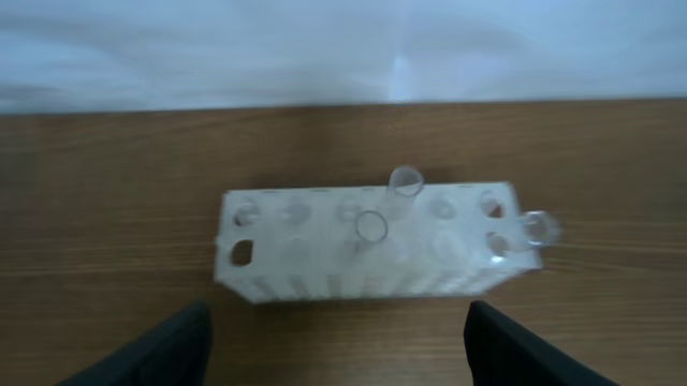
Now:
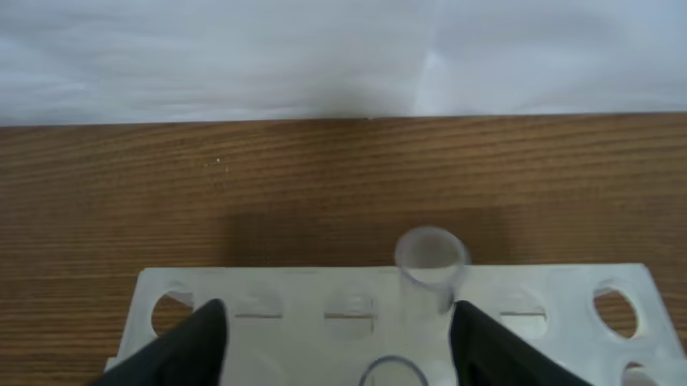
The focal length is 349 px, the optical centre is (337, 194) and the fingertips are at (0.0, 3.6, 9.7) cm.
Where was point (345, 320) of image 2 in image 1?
[345, 218]
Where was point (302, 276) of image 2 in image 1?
[321, 195]
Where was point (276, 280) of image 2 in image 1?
[306, 195]
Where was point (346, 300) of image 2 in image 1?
[347, 206]
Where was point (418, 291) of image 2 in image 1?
[398, 198]
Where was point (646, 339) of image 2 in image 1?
[504, 219]
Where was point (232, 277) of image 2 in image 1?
[280, 197]
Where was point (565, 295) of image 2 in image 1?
[465, 199]
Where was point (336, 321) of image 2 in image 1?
[340, 218]
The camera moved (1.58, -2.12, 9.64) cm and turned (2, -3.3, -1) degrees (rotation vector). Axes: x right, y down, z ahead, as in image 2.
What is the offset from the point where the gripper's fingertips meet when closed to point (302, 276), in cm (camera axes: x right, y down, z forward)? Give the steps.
Same point in image 1: (321, 195)
Lens distortion: small
With the camera's turn undone = (321, 195) rotated by (-2, 3.3, 1) degrees = (341, 207)
Shift in y = 207 - 276 = -69 px
Pixels from centre = 207 - 194 = 13 px
Depth = (focal length * move down - pixels from centre * move ahead) / shift = (349 * (-2.12) - 13 * 9.64) / (-69) = (-739.88 - 125.32) / (-69) = -865.2 / (-69) = 12.5 cm
Right of the camera = (x - centre x) * depth / focal length = (302 - 337) * 12.5 / 349 = -1.3 cm
Down from the camera = (y - centre y) * depth / focal length = (276 - 194) * 12.5 / 349 = 2.9 cm
Offset = (right, down, depth) - fingertips = (-1.3, 2.9, 12.5) - (0.0, 3.6, 9.7) = (-1.3, -0.7, 2.8) cm
If I closed now, would that point be between the fingertips? no
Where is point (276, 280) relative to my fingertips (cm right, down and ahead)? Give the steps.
Same point in image 1: (306, 195)
Lens distortion: small
With the camera's turn undone = (306, 195) rotated by (-2, 3.3, 1) degrees = (326, 207)
Shift in y = 207 - 280 = -73 px
Pixels from centre = 207 - 194 = 13 px
Depth = (focal length * move down - pixels from centre * move ahead) / shift = (349 * (-2.12) - 13 * 9.64) / (-73) = (-739.88 - 125.32) / (-73) = -865.2 / (-73) = 11.9 cm
Right of the camera = (x - centre x) * depth / focal length = (276 - 337) * 11.9 / 349 = -2.1 cm
Down from the camera = (y - centre y) * depth / focal length = (280 - 194) * 11.9 / 349 = 2.9 cm
Offset = (right, down, depth) - fingertips = (-2.1, 2.9, 11.9) - (0.0, 3.6, 9.7) = (-2.1, -0.7, 2.2) cm
If I closed now, would that point be between the fingertips? no
